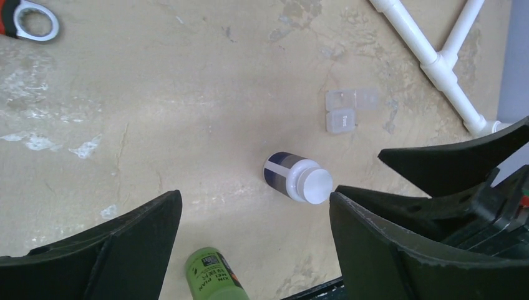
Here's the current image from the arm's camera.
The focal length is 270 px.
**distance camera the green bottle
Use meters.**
0.270

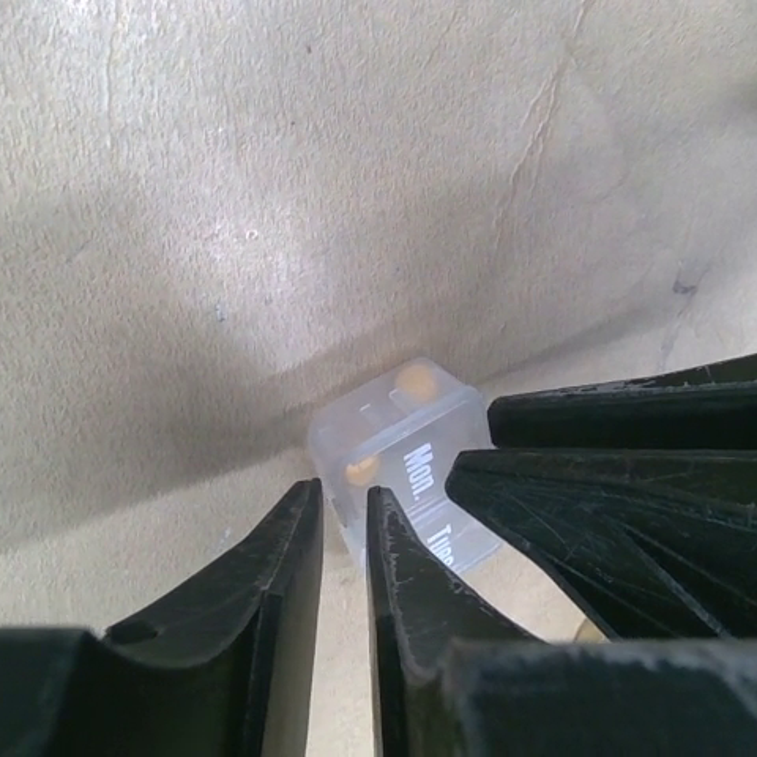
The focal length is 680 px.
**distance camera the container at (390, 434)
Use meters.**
0.156

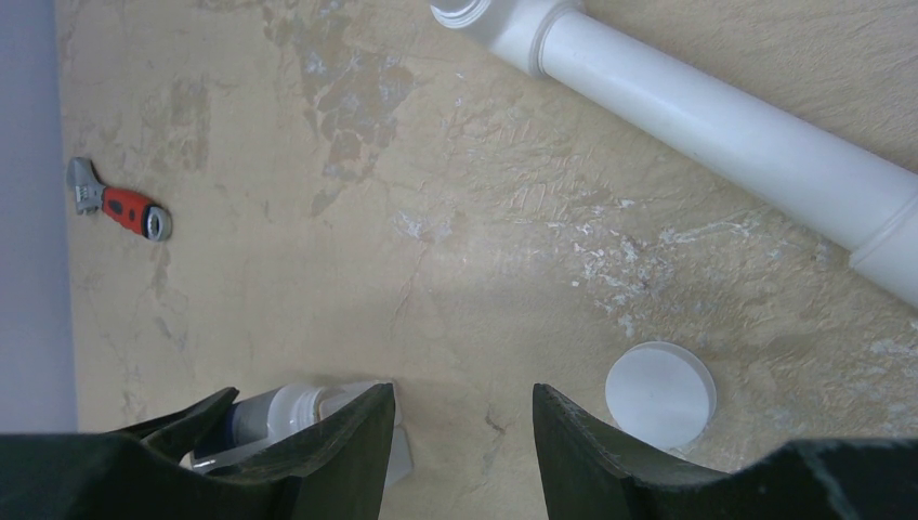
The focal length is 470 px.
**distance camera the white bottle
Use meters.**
0.248

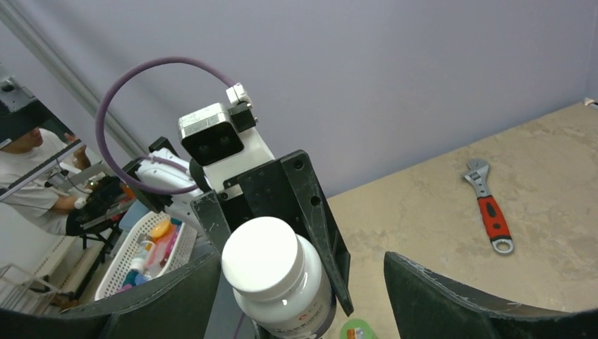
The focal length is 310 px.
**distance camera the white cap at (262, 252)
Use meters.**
0.147

